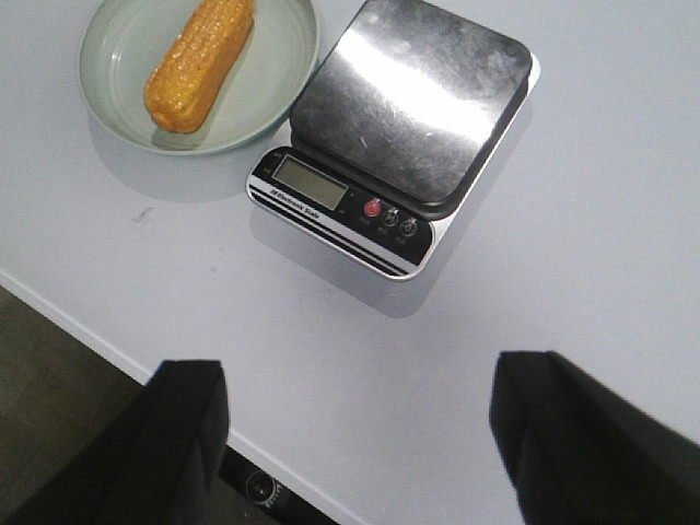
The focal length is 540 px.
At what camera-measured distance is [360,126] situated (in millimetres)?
382

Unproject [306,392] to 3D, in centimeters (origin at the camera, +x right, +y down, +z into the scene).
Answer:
(-2.7, 9.7, 36.7)

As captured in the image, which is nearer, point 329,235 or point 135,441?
point 135,441

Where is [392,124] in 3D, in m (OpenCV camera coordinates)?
(0.032, -0.089, 0.380)

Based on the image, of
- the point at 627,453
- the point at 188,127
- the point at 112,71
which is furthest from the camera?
the point at 112,71

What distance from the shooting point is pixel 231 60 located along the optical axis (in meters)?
0.438

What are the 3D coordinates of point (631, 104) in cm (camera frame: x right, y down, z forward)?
(21.5, -11.0, 41.1)

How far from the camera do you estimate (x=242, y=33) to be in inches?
17.17

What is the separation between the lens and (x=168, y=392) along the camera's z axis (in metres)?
0.098

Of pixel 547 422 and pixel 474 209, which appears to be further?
pixel 474 209

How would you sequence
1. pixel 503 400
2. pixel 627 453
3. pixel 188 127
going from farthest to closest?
pixel 188 127
pixel 503 400
pixel 627 453

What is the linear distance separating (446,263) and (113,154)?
282mm

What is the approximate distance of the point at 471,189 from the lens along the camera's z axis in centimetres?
37.3

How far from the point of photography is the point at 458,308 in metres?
0.374

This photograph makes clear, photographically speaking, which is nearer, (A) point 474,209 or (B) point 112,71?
(A) point 474,209

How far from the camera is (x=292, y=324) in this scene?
38.3 centimetres

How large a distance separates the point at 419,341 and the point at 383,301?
0.038m

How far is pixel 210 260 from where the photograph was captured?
1.326 ft

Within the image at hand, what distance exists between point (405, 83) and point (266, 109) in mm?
113

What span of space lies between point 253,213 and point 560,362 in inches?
13.17

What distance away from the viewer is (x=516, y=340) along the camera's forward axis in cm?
36.4

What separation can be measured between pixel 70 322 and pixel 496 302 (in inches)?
12.12

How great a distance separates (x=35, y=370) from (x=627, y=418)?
4.155 ft
